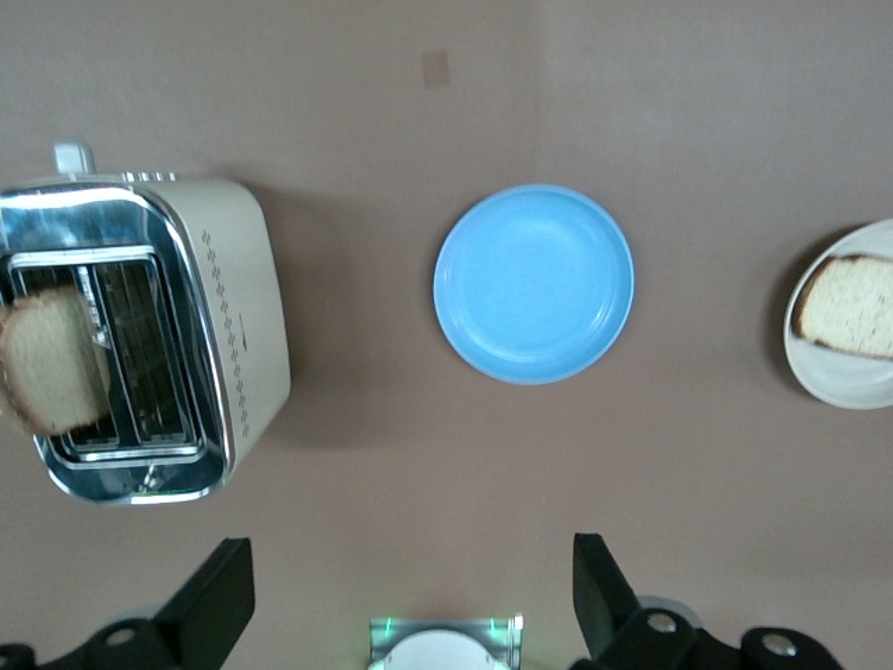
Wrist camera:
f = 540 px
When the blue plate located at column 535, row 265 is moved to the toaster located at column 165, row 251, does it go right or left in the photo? left
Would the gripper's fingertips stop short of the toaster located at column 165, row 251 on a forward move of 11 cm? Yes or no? yes
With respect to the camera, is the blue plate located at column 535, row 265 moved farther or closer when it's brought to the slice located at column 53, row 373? closer
